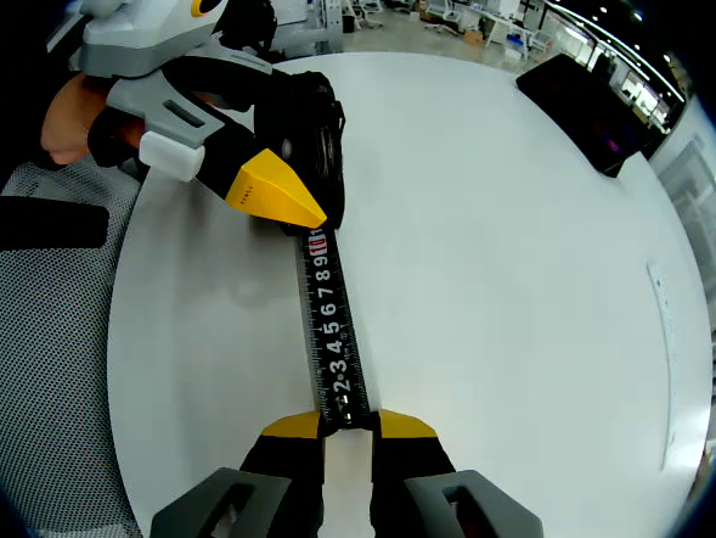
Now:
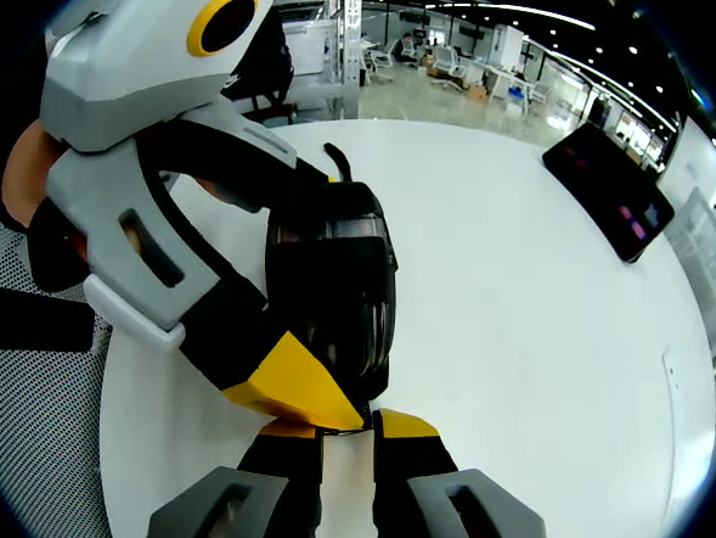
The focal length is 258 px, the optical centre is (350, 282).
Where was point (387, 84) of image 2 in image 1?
[377, 29]
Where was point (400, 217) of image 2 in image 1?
[368, 114]
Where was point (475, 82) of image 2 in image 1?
[471, 26]
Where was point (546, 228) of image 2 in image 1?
[511, 129]
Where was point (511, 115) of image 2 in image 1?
[509, 60]
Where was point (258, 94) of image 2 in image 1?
[244, 45]
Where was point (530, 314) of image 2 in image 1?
[489, 184]
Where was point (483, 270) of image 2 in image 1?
[441, 149]
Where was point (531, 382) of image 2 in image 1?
[493, 236]
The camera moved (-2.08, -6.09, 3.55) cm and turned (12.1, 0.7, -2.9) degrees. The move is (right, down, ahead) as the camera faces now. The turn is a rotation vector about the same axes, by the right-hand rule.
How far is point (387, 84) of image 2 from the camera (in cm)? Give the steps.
Match in image 1: (377, 29)
Lens distortion: too large to triangulate
Depth ≈ 278.6 cm
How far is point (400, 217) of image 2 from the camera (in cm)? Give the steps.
Match in image 1: (368, 114)
Lens distortion: too large to triangulate
Depth ≈ 21.1 cm
